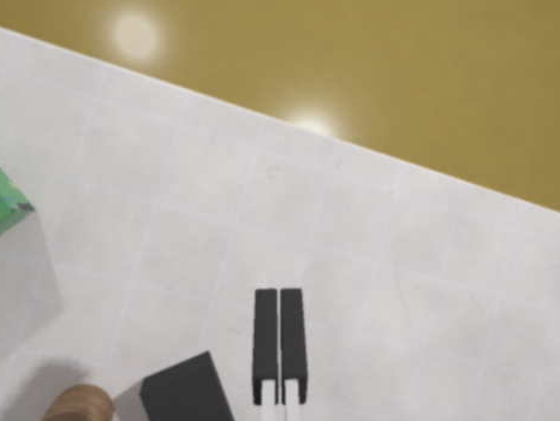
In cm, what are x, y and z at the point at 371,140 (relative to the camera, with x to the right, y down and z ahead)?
(23.2, -17.7, 108.2)

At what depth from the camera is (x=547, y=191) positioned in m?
1.186

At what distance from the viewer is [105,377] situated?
22.9 centimetres

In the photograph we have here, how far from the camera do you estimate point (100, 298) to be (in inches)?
8.94

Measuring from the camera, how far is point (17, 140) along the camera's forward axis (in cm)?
21.8

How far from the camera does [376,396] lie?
258 mm

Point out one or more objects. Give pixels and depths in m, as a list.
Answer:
- block [188, 415]: 0.218 m

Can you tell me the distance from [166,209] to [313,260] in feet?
0.280

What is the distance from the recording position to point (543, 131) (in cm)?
118.0

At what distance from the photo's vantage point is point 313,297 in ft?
0.817

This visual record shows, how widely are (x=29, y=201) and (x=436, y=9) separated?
116.2 centimetres

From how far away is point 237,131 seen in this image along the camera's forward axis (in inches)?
9.38

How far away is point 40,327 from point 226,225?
0.104 meters

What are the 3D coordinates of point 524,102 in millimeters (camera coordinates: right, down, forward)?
(674, -296, 1166)
